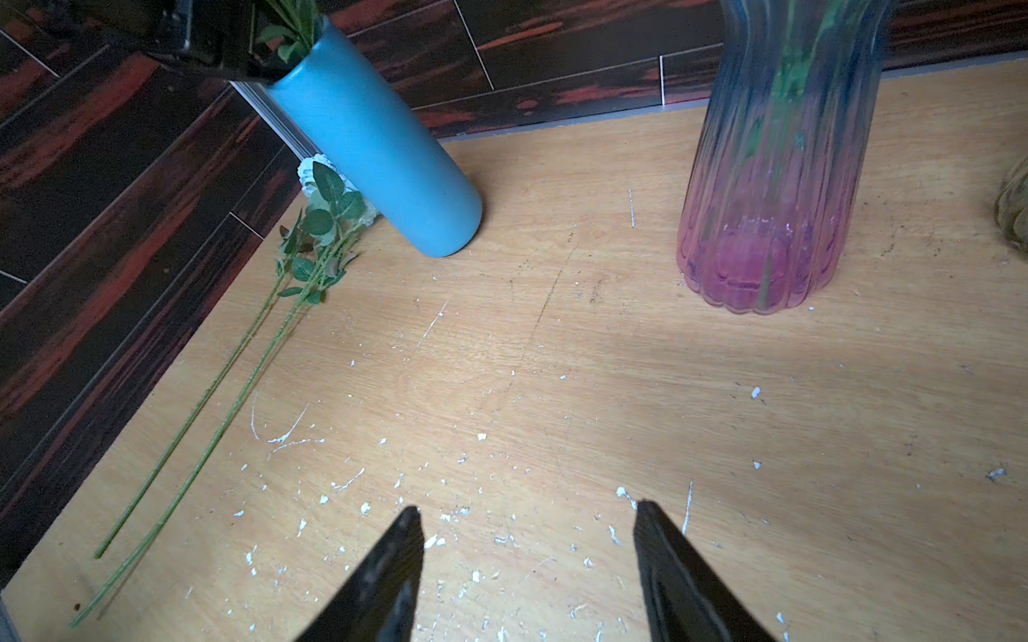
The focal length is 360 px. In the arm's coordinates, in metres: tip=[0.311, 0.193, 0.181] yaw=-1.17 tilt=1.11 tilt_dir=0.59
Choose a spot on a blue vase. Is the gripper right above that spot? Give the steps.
Blue vase: pixel (333, 94)
Where the gripper would land: (616, 561)
Error right in the picture ≈ -0.156 m
Error up in the picture ≈ 0.288 m
Picture right, in the arm's axes = (cos(yaw), sin(yaw)) = (cos(-1.17), sin(-1.17)) = (0.390, -0.921)
Picture up, in the arm's axes = (-sin(yaw), cos(yaw)) = (0.921, 0.390)
Move = error right × picture right + error up × picture up = -0.156 × (0.390, -0.921) + 0.288 × (0.921, 0.390) = (0.204, 0.256) m
Goal = tip + move = (0.311, 0.193) + (0.204, 0.256) = (0.515, 0.449) m
Length of the move = √(0.204² + 0.256²) = 0.327 m
Lined up (within 0.02 m)? 0.327 ≥ 0.02, so no
